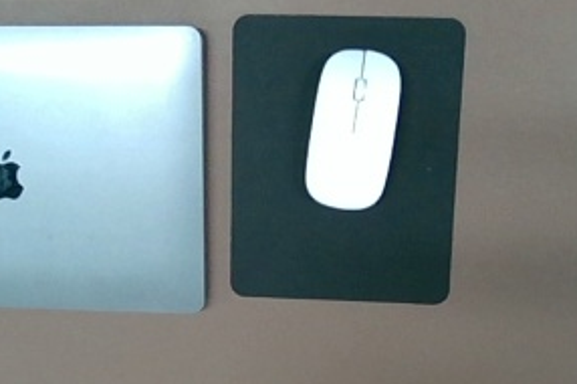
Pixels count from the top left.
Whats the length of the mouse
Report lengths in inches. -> 4.5 inches
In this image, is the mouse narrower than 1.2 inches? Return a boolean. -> false
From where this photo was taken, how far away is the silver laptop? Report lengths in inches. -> 22.9 inches
